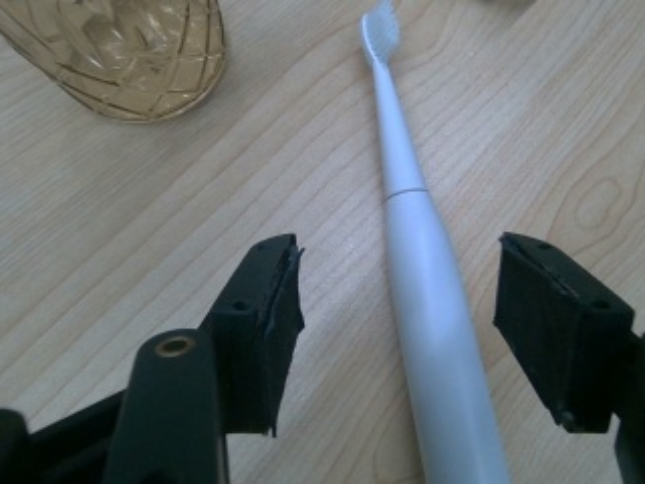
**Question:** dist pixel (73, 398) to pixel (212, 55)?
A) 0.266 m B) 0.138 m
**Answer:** B

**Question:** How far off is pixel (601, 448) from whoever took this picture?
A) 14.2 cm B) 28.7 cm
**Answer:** A

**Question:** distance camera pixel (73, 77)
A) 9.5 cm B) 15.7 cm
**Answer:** B

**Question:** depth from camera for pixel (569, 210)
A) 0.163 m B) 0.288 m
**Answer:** A

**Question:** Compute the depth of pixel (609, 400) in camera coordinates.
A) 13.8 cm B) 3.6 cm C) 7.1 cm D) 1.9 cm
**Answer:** C

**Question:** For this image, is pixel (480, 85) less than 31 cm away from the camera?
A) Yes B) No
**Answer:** A

